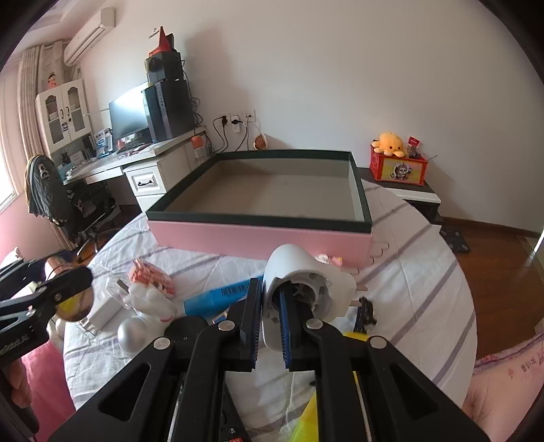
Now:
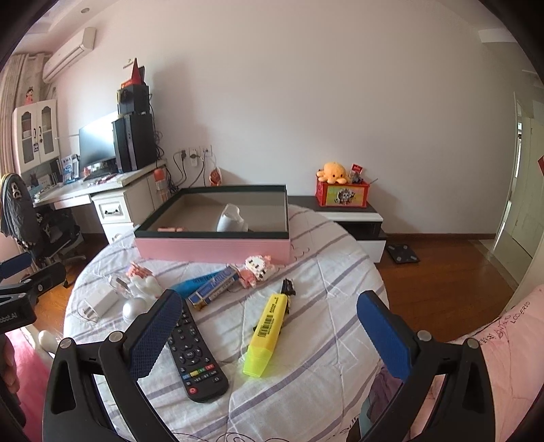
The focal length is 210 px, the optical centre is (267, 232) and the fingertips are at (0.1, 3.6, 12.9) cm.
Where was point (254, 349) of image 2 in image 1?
[308, 426]
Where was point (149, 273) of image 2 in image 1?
[157, 276]
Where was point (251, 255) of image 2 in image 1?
[312, 254]
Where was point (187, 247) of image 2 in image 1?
[218, 235]
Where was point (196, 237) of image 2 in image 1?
[229, 223]
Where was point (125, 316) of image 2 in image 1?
[119, 342]
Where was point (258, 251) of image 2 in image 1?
[322, 247]
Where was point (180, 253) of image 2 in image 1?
[208, 243]
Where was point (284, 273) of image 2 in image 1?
[358, 285]
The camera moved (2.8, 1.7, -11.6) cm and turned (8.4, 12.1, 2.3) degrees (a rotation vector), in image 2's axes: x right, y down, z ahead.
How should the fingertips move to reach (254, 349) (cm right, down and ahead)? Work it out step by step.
In image 1: (308, 426)
Lens distortion: too large to triangulate
Estimated depth ~ 18.9 cm
Right of the camera ~ -1.3 cm
Down from the camera ~ 11.8 cm
From the fingertips = (right, down, depth) - fingertips = (-1.3, 11.8, 18.9) - (0.1, 3.6, 12.9) = (-1.4, 8.2, 6.0) cm
Between the fingers? no
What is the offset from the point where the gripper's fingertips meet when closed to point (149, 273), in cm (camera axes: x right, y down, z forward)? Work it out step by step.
In image 1: (157, 276)
Lens distortion: too large to triangulate
Estimated depth ~ 28.1 cm
Right of the camera ~ -18.1 cm
Down from the camera ~ 6.2 cm
From the fingertips = (right, down, depth) - fingertips = (-18.1, 6.2, 28.1) - (0.1, 3.6, 12.9) = (-18.2, 2.6, 15.2) cm
Between the fingers? no
